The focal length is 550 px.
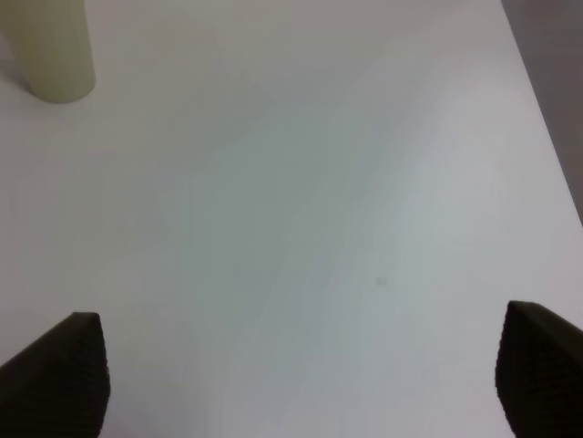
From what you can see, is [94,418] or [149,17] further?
[149,17]

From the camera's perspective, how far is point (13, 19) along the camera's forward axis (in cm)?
38.4

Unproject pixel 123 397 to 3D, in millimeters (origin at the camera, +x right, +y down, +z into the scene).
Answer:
(-102, 108, 341)

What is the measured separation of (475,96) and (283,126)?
20.4 centimetres

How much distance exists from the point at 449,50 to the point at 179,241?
372 mm

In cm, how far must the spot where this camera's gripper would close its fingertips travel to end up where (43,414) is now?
5.3

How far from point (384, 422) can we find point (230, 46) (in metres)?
0.384

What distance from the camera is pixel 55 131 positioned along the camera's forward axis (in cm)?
46.1

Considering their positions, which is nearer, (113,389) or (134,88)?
(113,389)

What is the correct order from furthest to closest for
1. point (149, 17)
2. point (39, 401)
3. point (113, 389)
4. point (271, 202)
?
1. point (149, 17)
2. point (271, 202)
3. point (113, 389)
4. point (39, 401)

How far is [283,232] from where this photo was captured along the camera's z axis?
429 millimetres

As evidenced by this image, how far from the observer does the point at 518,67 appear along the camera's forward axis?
592 mm

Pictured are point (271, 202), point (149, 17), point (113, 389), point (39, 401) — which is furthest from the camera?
point (149, 17)

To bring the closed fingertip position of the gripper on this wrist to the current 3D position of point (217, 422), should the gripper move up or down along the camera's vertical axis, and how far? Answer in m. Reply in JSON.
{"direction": "down", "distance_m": 0.091}

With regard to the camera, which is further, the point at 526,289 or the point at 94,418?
the point at 526,289

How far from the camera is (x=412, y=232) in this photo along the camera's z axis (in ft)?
1.452

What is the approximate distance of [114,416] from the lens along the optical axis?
334 millimetres

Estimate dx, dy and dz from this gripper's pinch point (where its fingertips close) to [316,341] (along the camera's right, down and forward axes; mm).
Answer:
(14, 51, 257)

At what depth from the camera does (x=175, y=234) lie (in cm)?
41.6

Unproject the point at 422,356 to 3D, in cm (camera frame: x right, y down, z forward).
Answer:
(9.1, 9.2, 37.9)

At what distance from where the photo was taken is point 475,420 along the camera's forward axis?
1.172 feet

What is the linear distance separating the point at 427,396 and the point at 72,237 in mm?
273

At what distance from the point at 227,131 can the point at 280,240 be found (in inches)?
4.81

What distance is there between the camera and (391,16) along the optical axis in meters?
0.620

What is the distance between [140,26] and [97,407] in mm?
512

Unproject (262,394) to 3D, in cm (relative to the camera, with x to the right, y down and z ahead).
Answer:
(-1.7, 11.0, 35.1)

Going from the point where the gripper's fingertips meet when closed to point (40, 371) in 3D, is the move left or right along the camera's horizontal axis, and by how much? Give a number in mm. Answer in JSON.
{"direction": "left", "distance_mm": 46}
